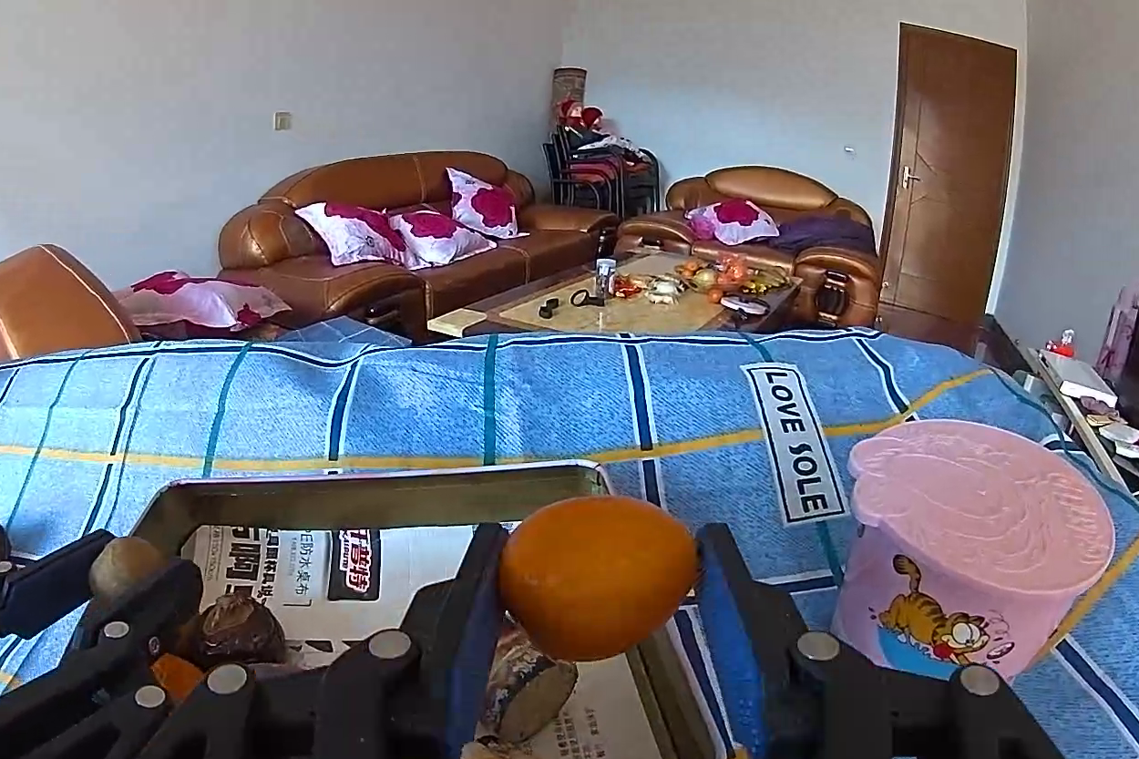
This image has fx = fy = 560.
A vertical partition drawn in the image halfway between the pink lid and the smooth orange citrus fruit located at (599, 578) splits the picture in two. Which part holds the smooth orange citrus fruit located at (599, 578): left or right? left
If the pink lid slides right in the image, does the sideways gap between it and the smooth orange citrus fruit located at (599, 578) get smaller? no
